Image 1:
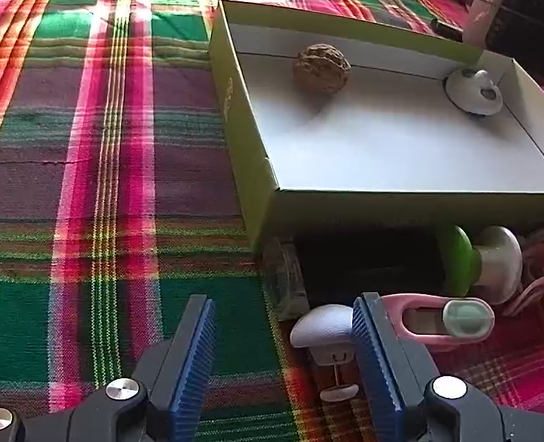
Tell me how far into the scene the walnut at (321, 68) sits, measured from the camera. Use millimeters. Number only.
220
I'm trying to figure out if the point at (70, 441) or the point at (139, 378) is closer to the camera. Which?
point at (70, 441)
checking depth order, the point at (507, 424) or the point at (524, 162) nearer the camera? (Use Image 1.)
point at (507, 424)
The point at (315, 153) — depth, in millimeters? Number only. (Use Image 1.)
206
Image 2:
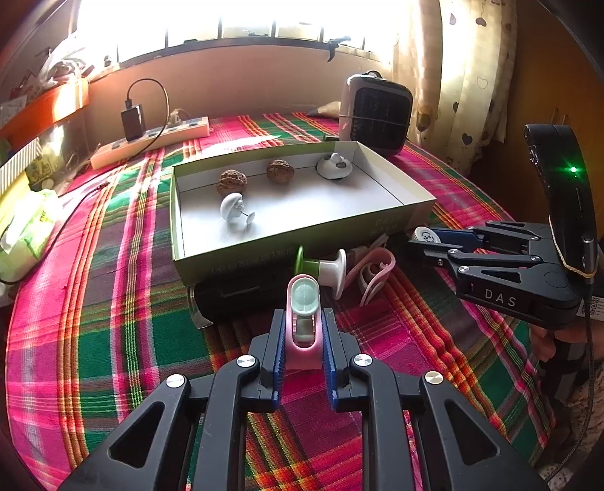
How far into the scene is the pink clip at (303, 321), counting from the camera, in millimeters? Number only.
109
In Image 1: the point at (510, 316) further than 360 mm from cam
No
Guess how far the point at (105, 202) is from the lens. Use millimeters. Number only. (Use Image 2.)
217
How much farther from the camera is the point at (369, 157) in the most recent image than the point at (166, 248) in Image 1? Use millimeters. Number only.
120
